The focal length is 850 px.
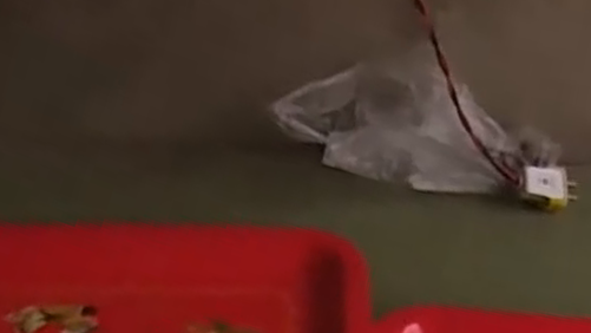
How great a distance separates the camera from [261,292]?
0.607 m

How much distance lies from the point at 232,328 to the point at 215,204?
0.150 m

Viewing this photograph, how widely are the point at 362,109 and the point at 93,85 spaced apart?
0.787 ft

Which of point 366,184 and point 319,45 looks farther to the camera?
point 319,45

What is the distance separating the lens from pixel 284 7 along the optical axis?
0.777 m

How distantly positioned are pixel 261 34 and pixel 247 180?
152 mm

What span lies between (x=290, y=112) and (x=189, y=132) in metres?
0.152

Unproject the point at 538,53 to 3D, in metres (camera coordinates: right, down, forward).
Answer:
(0.217, -0.102, 0.749)

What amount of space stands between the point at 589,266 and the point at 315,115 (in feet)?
0.855

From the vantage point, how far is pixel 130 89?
809mm

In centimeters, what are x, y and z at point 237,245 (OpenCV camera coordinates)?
(-4.1, 5.8, 63.7)

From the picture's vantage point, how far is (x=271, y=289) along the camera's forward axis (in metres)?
0.608

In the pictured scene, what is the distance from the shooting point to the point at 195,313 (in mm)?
590

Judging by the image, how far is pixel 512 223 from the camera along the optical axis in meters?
0.701

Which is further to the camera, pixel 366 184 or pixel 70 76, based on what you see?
pixel 70 76

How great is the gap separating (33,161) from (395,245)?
13.61 inches

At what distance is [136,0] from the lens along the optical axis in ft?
2.523

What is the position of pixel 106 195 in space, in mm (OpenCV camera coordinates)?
(-145, 23, 701)

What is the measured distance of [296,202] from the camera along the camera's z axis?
70.8 cm

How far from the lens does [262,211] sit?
707mm
